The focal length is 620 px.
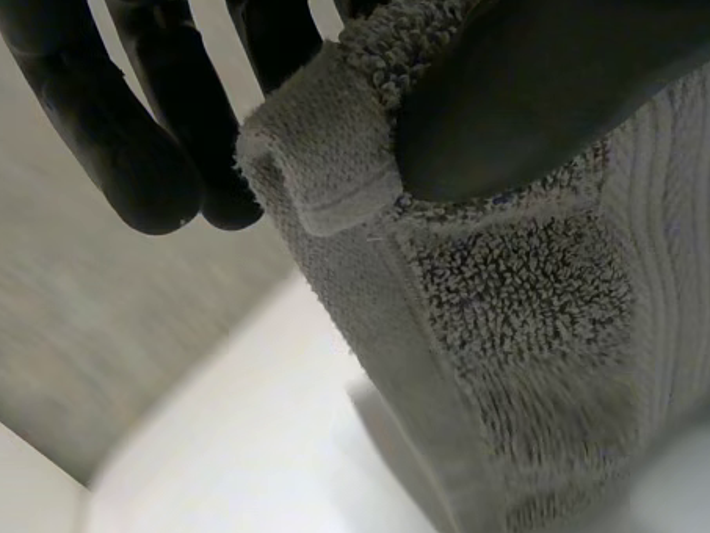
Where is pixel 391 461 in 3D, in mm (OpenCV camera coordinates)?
(20, 109, 352)

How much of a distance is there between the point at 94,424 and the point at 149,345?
0.349ft

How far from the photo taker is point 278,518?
38.8cm

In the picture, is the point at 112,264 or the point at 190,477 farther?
the point at 112,264

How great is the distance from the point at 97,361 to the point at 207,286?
14.4cm

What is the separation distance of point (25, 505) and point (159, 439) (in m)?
0.130

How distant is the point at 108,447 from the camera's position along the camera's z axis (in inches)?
27.23

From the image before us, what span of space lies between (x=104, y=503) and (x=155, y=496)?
0.108m

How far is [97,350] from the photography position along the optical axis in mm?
668

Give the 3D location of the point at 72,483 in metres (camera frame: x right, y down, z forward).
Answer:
(-0.305, 0.235, 0.663)

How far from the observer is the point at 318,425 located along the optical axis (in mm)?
434

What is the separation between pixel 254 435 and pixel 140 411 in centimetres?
26.6

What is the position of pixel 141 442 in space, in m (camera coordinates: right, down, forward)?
(-0.228, 0.188, 0.657)

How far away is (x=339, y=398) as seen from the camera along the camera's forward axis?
0.441 metres

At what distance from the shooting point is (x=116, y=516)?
0.560 m

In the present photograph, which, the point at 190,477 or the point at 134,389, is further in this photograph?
the point at 134,389

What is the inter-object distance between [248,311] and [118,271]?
0.495 ft

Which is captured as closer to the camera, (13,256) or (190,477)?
(190,477)

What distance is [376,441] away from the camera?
1.233 feet

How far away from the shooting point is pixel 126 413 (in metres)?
0.691

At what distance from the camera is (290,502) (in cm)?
39.1
